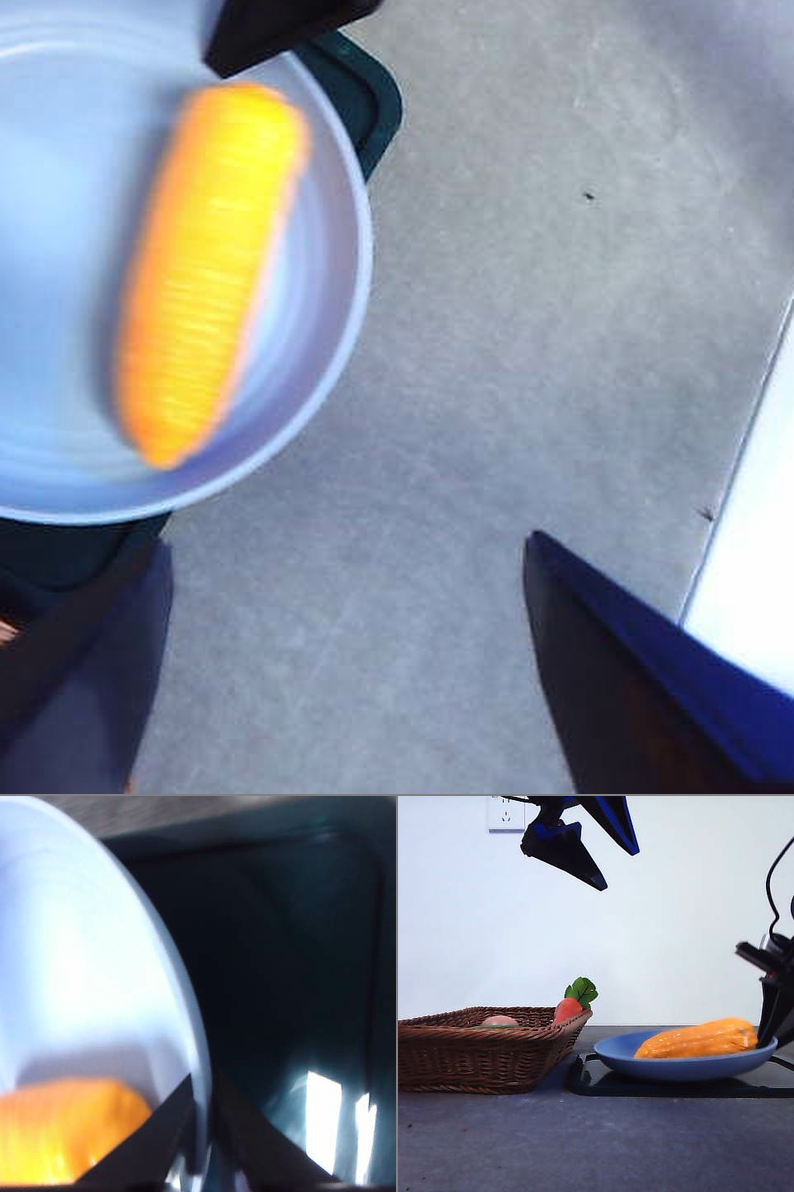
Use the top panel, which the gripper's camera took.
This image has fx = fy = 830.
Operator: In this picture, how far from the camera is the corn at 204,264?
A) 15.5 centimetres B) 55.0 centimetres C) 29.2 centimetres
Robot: C)
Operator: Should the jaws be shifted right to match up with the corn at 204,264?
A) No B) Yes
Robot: A)
